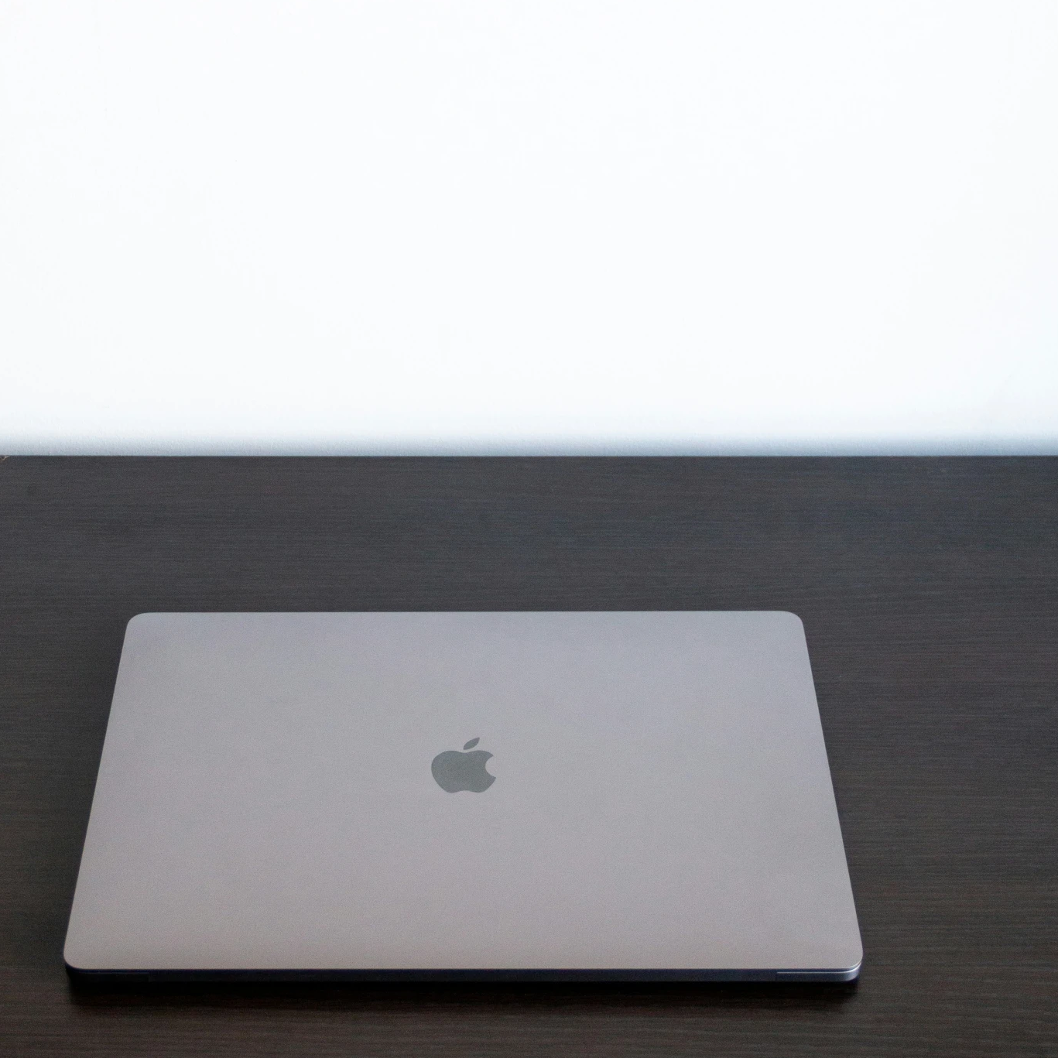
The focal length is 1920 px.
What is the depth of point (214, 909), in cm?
87.7
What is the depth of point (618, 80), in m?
1.009
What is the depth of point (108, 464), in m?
1.142
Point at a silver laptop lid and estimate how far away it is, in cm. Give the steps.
Location: (463, 797)
Endpoints: (98, 797), (836, 810)
Span in pixels = sqrt((836 - 98)**2 + (810 - 797)**2) = 738 px
Actual span ~ 35.2 cm
Distance = focal length * actual span / span in pixels = 1920 * 35.2 / 738 = 91.6 cm
